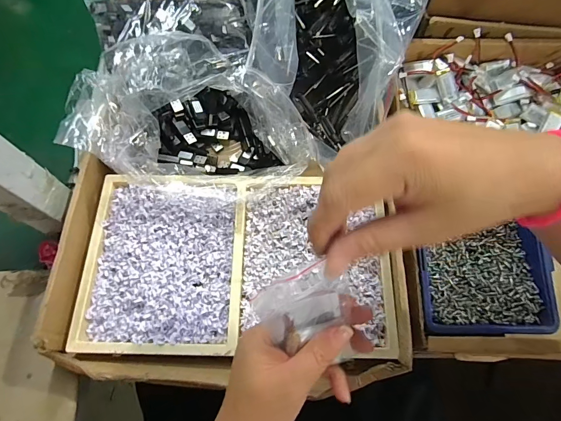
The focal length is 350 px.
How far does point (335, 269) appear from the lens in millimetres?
179

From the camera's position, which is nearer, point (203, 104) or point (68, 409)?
point (68, 409)

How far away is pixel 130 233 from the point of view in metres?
0.379

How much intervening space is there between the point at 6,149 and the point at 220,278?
0.226m

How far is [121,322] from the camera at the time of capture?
34.6 centimetres

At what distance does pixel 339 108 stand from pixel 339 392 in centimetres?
33.5

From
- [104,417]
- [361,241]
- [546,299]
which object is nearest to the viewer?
[361,241]

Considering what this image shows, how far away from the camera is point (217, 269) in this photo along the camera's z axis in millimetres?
379

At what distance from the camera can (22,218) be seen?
34.8 centimetres

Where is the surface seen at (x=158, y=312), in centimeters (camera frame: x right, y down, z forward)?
(-12.4, 10.3, 34.7)

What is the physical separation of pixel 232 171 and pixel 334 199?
0.904ft

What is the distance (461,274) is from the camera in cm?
35.4

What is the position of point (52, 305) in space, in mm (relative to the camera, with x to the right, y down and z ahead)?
(-219, 91, 328)

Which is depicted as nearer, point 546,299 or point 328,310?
point 328,310

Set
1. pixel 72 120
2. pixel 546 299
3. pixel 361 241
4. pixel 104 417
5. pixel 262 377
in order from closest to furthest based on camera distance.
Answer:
1. pixel 361 241
2. pixel 262 377
3. pixel 546 299
4. pixel 72 120
5. pixel 104 417

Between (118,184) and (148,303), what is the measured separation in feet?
0.499

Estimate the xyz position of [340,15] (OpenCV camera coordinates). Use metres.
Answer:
(0.070, -0.228, 0.407)

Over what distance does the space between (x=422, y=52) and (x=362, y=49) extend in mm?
117

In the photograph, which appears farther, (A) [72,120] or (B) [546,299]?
(A) [72,120]

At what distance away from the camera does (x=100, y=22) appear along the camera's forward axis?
0.449 m

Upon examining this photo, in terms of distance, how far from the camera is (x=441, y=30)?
1.546 ft

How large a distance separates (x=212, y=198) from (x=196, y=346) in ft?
0.524

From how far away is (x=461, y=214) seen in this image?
0.164 metres
